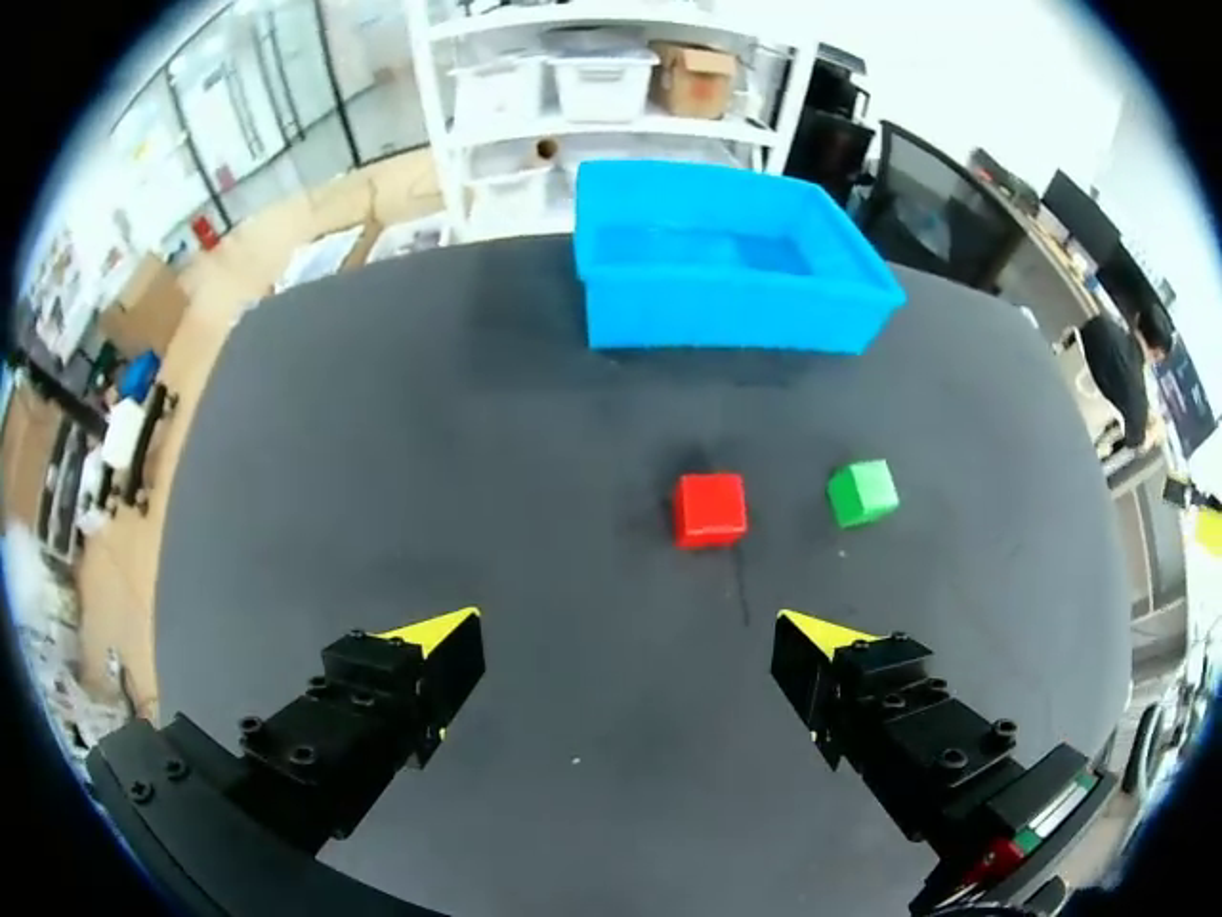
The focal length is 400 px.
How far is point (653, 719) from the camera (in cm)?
17.4
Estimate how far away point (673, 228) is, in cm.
32.7
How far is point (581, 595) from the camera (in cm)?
19.8
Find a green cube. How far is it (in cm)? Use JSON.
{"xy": [863, 495], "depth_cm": 20.1}
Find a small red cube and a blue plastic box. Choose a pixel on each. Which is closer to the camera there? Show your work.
Small red cube: at (711, 501), depth ≈ 19.3 cm
Blue plastic box: at (697, 256), depth ≈ 31.4 cm
Comparison: 19.3 < 31.4
Answer: small red cube
